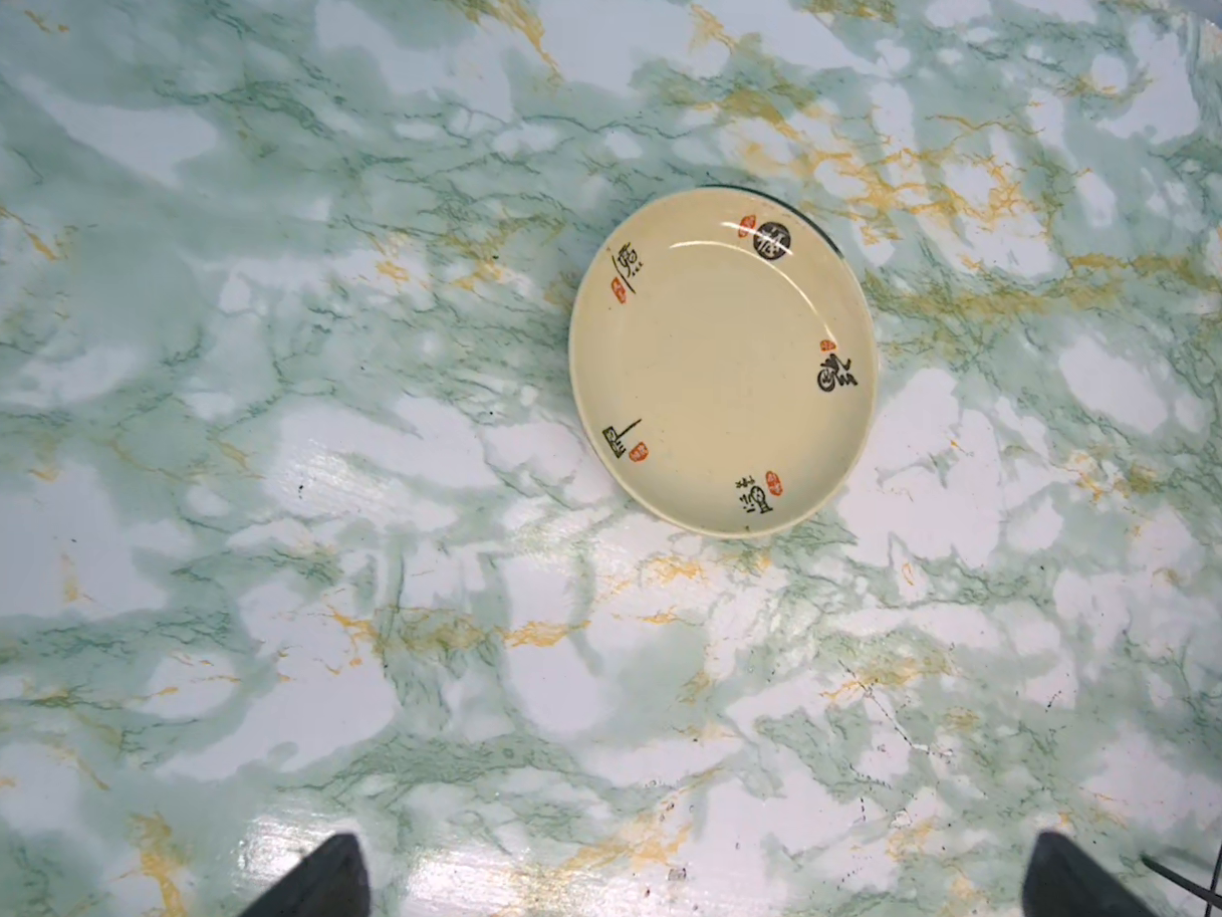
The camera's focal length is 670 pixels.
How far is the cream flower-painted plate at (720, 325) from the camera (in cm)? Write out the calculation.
Physical span ≈ 15.2 cm
Edges: (570, 362), (876, 362)
Span in the image = 876 - 570 = 306 px
Distance from the camera = focal length × physical span / span in the image = 670 × 15.2 / 306 = 33.3 cm
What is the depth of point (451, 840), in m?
0.292
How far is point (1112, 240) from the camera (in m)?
0.411
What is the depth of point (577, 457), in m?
0.315
